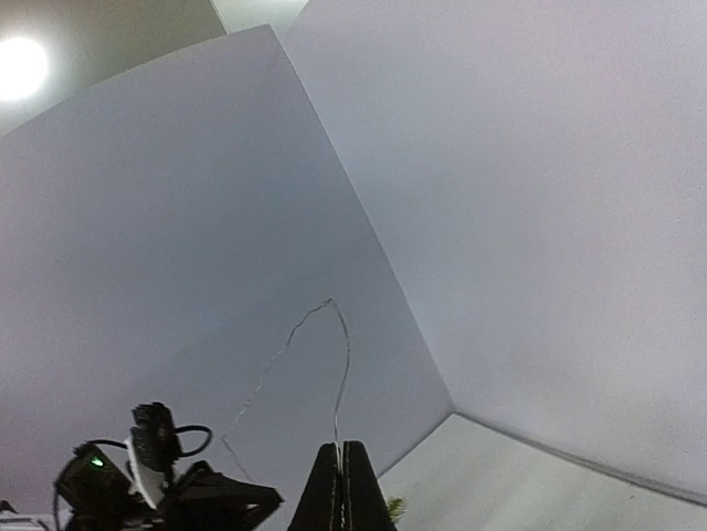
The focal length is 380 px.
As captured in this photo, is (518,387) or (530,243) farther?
(518,387)

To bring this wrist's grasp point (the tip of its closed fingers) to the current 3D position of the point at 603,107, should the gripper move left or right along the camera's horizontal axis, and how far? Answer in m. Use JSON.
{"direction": "right", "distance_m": 0.253}

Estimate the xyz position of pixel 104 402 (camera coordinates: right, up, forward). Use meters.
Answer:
(-0.405, -0.227, 0.521)

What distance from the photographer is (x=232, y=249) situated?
0.63 metres

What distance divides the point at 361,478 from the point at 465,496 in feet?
2.28

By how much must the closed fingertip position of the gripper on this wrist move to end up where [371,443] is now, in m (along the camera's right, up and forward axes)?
(0.056, -0.327, 0.664)

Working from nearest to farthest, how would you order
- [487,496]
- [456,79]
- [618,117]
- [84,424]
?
1. [618,117]
2. [456,79]
3. [84,424]
4. [487,496]

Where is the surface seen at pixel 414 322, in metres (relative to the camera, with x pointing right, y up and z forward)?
(0.149, -0.121, 0.809)

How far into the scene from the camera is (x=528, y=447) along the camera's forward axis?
25.06 inches

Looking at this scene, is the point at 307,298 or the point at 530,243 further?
the point at 307,298

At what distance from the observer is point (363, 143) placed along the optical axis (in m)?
0.64

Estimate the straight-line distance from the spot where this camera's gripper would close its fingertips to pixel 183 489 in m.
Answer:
0.25

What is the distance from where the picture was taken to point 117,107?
0.53 metres

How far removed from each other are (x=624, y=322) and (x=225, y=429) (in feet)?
2.13

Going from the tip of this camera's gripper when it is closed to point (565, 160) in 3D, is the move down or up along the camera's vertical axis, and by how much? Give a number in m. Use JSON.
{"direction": "up", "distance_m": 0.168}

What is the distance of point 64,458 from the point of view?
18.79 inches

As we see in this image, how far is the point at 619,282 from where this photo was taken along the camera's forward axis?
36.8 cm

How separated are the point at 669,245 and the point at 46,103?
49.94 inches

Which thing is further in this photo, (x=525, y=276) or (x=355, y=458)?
(x=525, y=276)

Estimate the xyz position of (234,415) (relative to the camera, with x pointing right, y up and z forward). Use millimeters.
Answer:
(-199, -267, 627)

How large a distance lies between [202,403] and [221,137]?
0.46 m

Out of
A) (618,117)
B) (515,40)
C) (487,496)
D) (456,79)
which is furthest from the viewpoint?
(487,496)

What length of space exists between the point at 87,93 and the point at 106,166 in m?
0.14

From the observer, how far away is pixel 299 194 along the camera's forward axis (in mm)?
687

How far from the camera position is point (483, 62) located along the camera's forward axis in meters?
0.38

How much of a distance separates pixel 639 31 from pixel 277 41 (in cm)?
64.0

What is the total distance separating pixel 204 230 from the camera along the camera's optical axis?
60.8 centimetres
